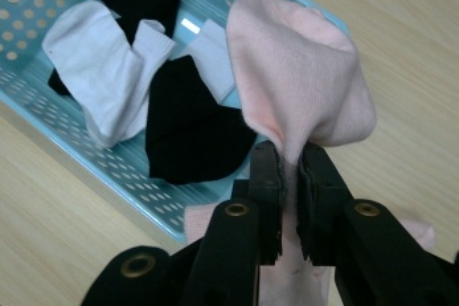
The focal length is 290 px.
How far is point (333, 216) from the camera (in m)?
0.076
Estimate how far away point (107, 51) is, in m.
0.295
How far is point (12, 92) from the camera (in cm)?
24.1
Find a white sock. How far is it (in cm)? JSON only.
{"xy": [105, 70], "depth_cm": 28.1}
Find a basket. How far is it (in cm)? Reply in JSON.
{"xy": [17, 17], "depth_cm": 28.2}
